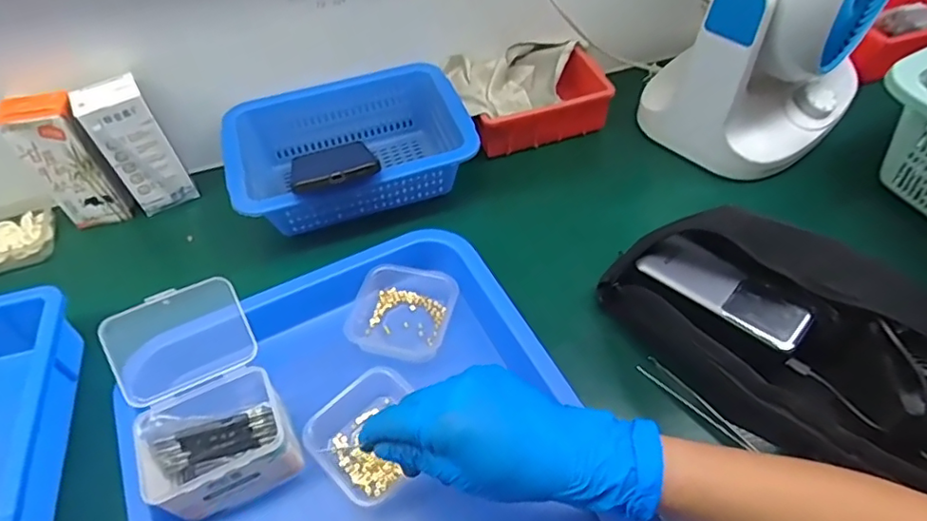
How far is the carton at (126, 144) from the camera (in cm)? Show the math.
Endpoints: (95, 83), (167, 208)
Physical span ≈ 13.8 cm
Span in the image = √((167 − 95)² + (208 − 83)²) = 144 px
Focal length ≈ 570 px
Depth = focal length × physical span / span in the image = 570 × 13.8 / 144 = 54.6 cm
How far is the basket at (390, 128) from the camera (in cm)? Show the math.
Endpoints: (224, 180), (470, 118)
Physical span ≈ 25.4 cm
Span in the image = √((470 − 224)² + (180 − 118)²) = 254 px
Depth = focal length × physical span / span in the image = 570 × 25.4 / 254 = 57.0 cm
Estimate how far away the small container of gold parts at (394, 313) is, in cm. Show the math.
Endpoints: (417, 268), (387, 357)
Physical span ≈ 7.8 cm
Span in the image = √((417 − 387)² + (357 − 268)²) = 94 px
Depth = focal length × physical span / span in the image = 570 × 7.8 / 94 = 47.3 cm
